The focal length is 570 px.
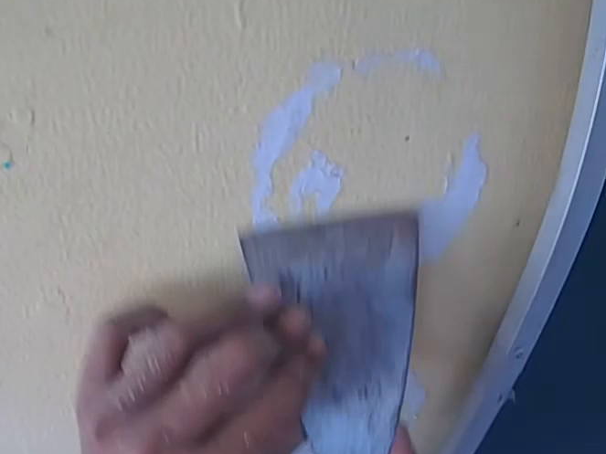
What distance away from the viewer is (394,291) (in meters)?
0.225

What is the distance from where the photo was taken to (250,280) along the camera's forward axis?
0.695 feet

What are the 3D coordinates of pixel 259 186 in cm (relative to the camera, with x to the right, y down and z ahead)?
(-1.6, -1.5, 20.5)

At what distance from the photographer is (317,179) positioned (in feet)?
0.694

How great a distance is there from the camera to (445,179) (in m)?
0.231

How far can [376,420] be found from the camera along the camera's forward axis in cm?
22.2

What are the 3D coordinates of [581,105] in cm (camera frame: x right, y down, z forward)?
(11.2, -5.2, 20.2)

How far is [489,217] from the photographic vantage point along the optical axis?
0.818 feet

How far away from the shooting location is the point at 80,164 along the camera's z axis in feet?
0.583

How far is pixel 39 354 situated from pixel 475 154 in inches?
7.83

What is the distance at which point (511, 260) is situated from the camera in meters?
0.267

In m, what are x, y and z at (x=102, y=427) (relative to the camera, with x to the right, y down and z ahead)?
(-0.064, 0.065, 0.167)

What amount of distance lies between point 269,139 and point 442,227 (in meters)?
0.089

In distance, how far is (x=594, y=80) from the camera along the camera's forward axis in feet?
0.635
